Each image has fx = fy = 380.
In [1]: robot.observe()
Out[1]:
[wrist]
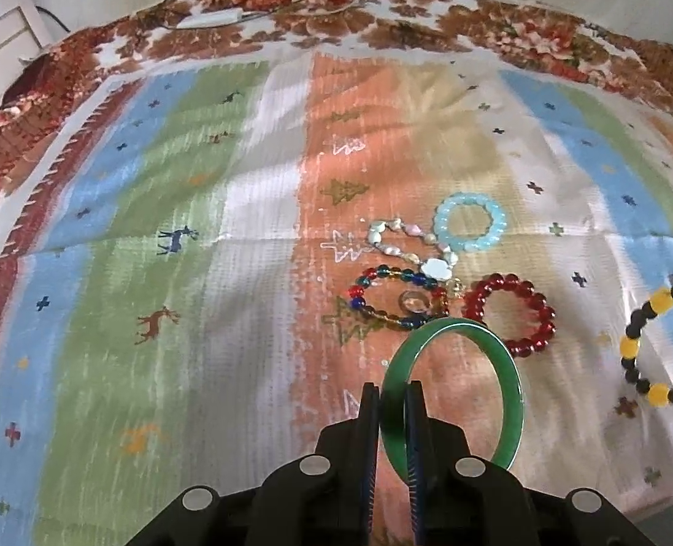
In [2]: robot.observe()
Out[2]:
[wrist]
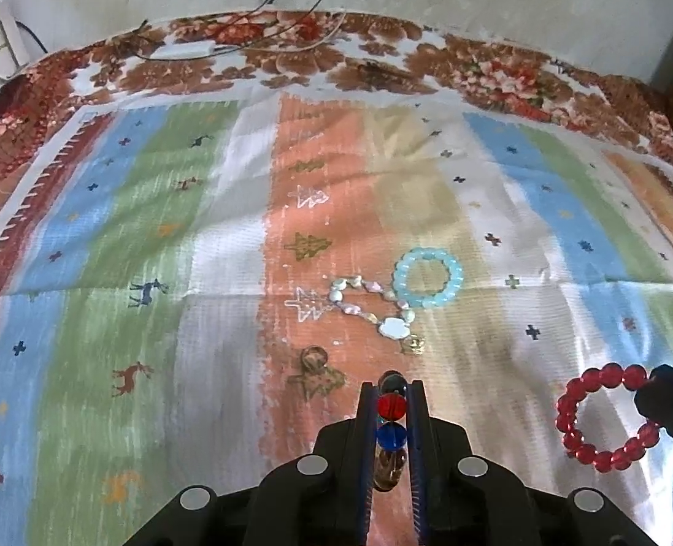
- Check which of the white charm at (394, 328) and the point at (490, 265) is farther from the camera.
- That would be the point at (490, 265).
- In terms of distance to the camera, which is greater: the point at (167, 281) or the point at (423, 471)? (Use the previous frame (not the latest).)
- Looks like the point at (167, 281).
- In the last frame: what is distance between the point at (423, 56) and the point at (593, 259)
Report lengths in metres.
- I get 0.60 meters.
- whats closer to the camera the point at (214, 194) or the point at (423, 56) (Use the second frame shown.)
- the point at (214, 194)
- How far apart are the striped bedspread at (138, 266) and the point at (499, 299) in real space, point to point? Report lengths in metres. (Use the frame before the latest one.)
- 0.28 meters or so.
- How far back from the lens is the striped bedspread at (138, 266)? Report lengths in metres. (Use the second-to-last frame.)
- Looks like 0.28 meters.
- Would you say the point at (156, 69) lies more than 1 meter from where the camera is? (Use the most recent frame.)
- No
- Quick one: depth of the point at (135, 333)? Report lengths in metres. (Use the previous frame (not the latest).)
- The depth is 0.24 meters.
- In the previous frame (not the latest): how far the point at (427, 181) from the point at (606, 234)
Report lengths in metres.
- It's about 0.19 meters.
